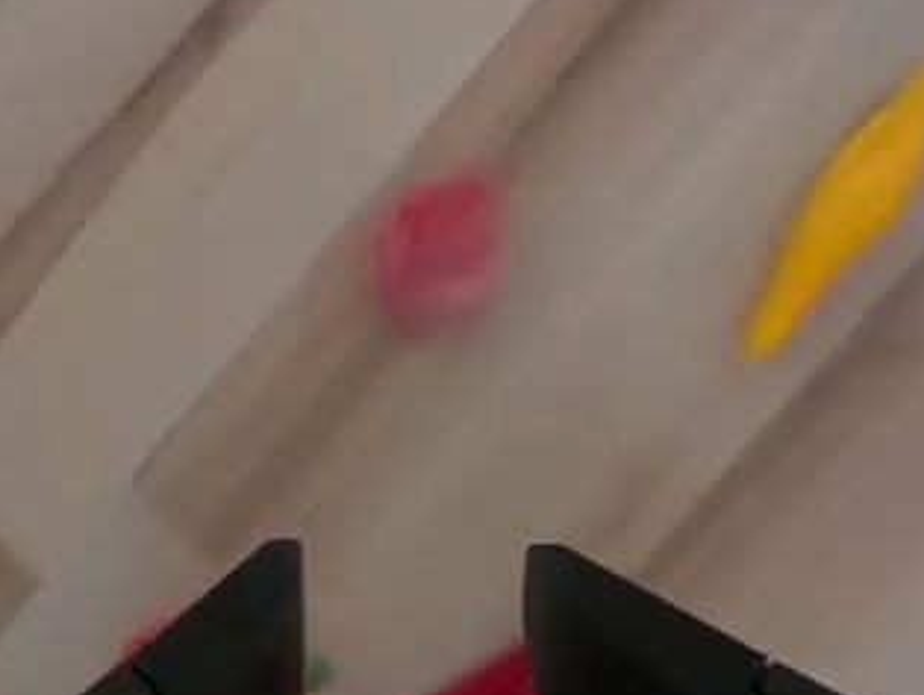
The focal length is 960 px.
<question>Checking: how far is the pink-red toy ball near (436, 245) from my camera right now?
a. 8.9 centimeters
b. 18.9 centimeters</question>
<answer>b. 18.9 centimeters</answer>
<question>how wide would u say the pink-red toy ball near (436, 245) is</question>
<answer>2.7 centimeters.</answer>
